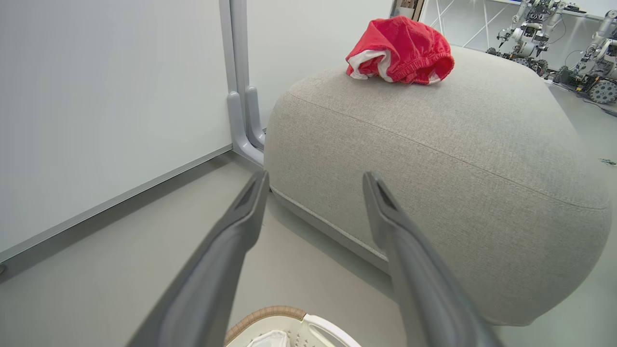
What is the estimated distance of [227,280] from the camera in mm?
69

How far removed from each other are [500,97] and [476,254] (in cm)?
30.8

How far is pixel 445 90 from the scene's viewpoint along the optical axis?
427 millimetres

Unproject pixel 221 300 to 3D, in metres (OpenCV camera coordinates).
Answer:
(-0.024, 0.032, 0.063)

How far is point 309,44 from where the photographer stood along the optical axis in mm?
832

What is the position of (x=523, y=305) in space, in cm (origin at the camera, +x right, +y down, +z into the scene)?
(30.9, 17.7, 31.9)

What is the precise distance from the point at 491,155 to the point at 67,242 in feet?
2.83

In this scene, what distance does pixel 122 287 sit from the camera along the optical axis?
460mm

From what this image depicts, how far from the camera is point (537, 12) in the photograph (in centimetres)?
208.3

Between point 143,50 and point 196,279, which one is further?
point 143,50

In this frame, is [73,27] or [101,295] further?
[101,295]

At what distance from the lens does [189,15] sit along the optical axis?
50.0 cm

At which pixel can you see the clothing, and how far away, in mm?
(402, 48), 407 mm

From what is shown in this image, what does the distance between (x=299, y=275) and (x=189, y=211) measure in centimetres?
34.4

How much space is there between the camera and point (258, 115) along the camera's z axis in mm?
779

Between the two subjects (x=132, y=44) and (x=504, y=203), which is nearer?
(x=504, y=203)

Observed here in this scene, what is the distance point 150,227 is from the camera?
0.58 meters

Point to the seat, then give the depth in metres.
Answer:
(434,159), 0.330 metres

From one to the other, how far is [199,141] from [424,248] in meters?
0.70
